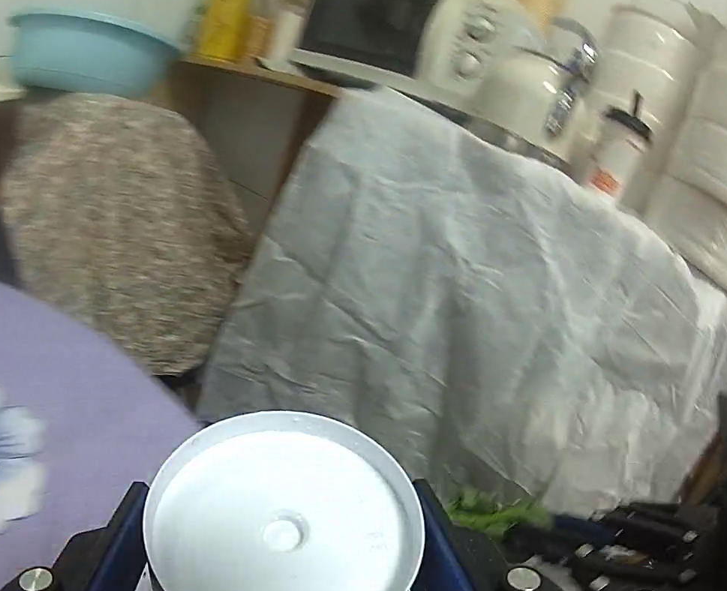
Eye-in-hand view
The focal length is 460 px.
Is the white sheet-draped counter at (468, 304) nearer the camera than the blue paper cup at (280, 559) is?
No

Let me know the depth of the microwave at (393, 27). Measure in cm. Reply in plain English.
Estimated at 77.3 cm.

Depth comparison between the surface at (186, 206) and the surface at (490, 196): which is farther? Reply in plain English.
The farther one is the surface at (186, 206).

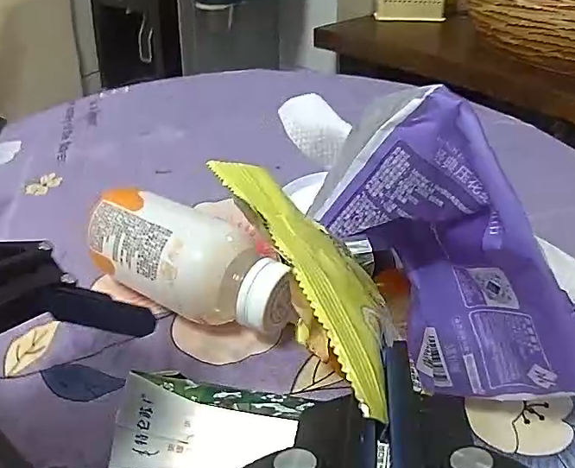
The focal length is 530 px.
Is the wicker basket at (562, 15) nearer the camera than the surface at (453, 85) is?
Yes

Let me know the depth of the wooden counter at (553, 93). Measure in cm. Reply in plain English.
Estimated at 62.3 cm.

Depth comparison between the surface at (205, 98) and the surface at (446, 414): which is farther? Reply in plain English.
The farther one is the surface at (205, 98).

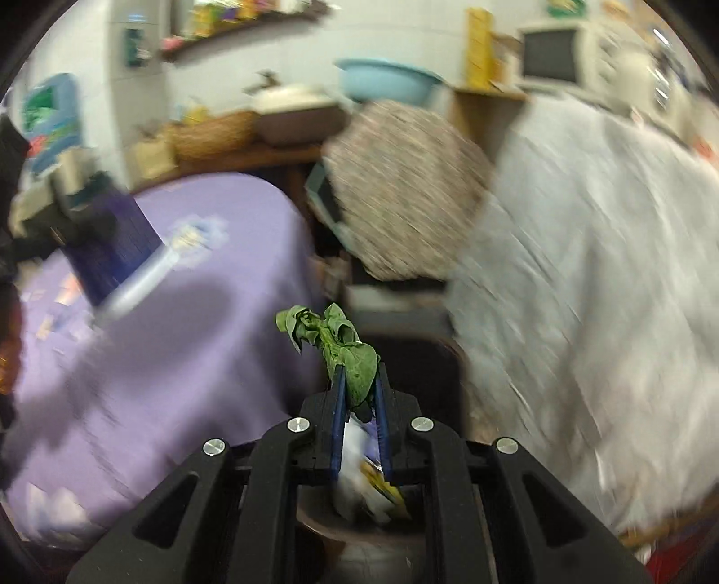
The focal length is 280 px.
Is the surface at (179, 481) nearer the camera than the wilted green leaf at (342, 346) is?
Yes

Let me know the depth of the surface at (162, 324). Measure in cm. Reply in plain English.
Estimated at 20.6 cm.

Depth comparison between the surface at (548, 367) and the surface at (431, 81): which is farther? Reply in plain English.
The farther one is the surface at (431, 81).

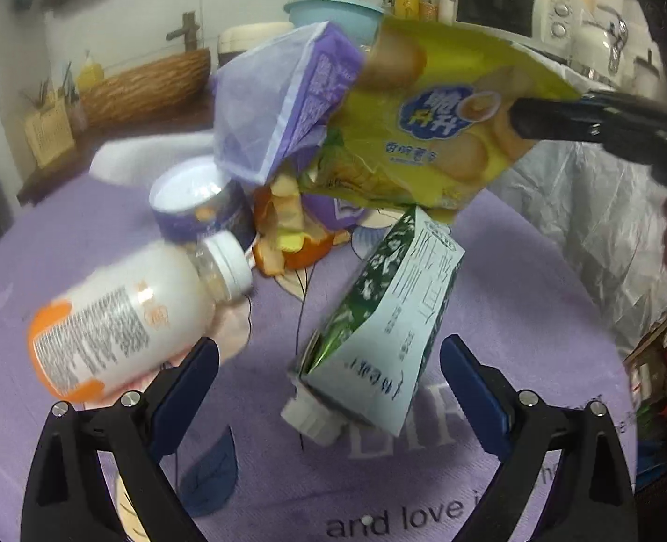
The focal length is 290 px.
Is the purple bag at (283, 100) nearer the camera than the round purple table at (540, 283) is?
Yes

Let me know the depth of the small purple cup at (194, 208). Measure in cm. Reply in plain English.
Estimated at 15.6 cm.

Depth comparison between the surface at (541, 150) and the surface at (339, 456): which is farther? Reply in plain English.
The farther one is the surface at (541, 150).

